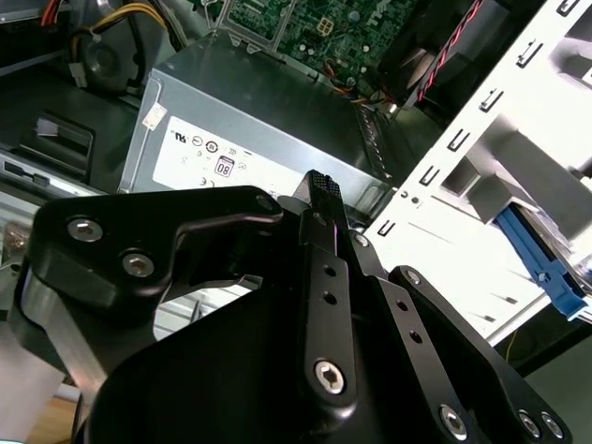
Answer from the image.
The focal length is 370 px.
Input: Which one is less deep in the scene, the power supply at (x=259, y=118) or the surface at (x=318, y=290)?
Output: It's the surface at (x=318, y=290).
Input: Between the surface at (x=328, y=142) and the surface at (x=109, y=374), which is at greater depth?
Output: It would be the surface at (x=328, y=142).
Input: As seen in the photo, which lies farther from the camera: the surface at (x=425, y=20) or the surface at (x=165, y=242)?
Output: The surface at (x=425, y=20) is the farther one.
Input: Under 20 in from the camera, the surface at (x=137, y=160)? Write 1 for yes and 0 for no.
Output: 1
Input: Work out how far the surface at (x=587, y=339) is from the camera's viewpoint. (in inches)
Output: I'd estimate 63.1 in.
